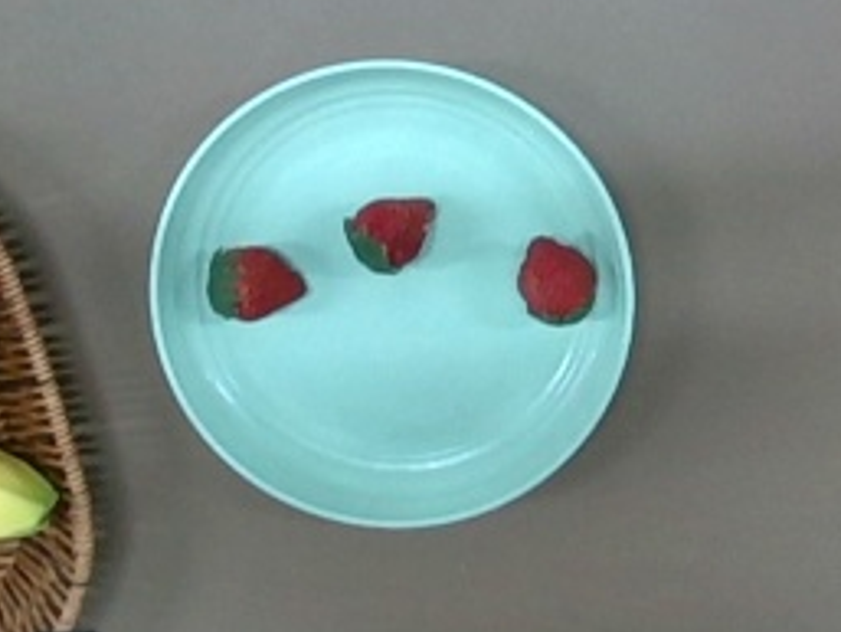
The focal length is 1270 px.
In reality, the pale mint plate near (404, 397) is 19.7 cm wide.
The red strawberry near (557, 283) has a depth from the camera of 50.6 cm.
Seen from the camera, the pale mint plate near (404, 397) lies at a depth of 54.7 cm.
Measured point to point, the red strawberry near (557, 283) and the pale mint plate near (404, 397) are 9.4 cm apart.
